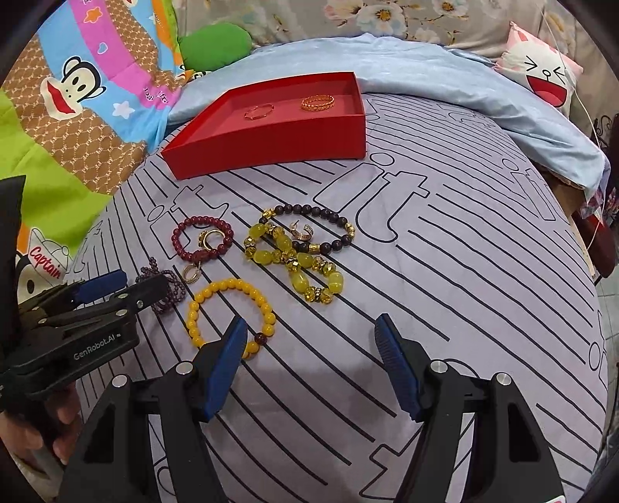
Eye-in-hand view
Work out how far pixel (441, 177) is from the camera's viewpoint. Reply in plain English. Roughly 198 millimetres.
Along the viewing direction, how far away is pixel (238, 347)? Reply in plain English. That's 96 millimetres.
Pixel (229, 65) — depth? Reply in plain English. I'd say 702 millimetres.
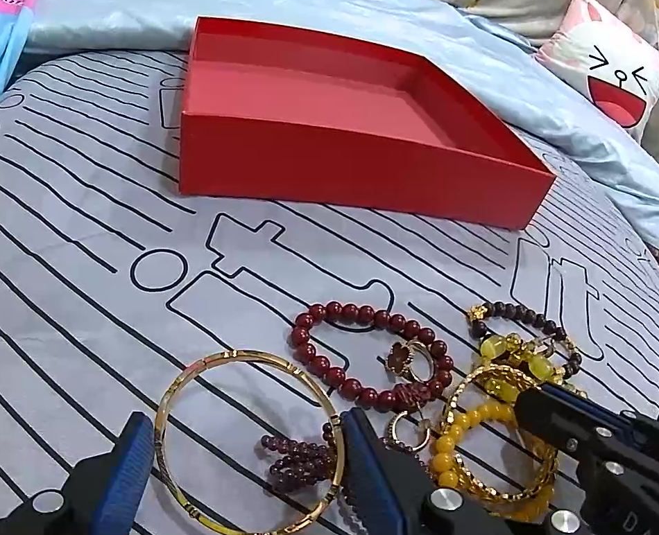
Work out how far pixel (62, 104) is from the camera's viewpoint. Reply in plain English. Roughly 261 millimetres.
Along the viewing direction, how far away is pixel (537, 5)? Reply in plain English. That's 995 millimetres.
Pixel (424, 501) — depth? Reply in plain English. I'd say 75 millimetres.
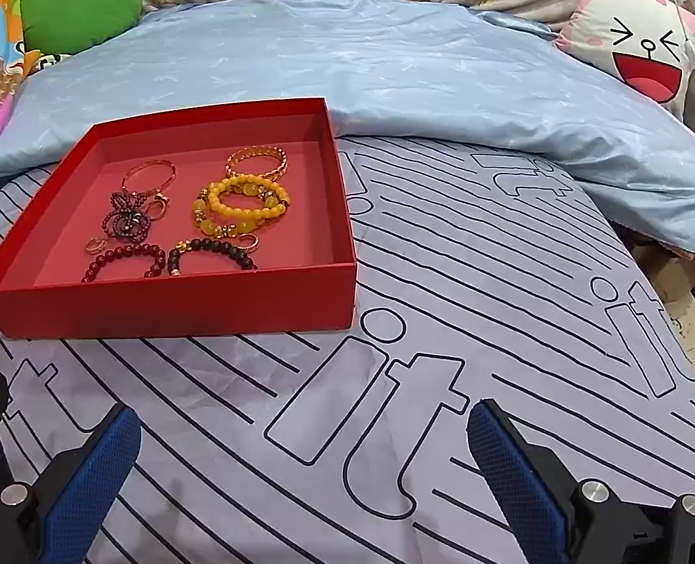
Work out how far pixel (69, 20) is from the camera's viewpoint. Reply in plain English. Roughly 625 millimetres.
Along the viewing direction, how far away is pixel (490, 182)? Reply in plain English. That's 347 millimetres.
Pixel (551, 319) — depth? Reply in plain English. I'd say 237 millimetres.
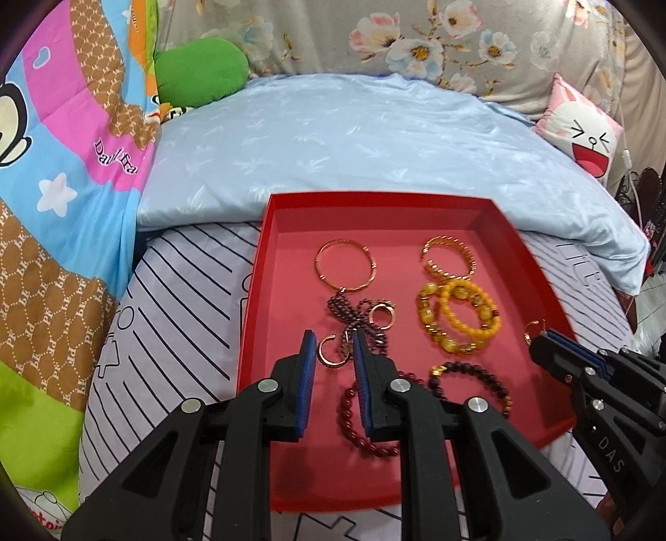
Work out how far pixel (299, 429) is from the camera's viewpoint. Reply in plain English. Roughly 66 millimetres.
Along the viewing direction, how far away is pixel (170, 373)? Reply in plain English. That's 158 millimetres.
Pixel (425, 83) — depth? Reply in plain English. I'd say 711 millimetres.
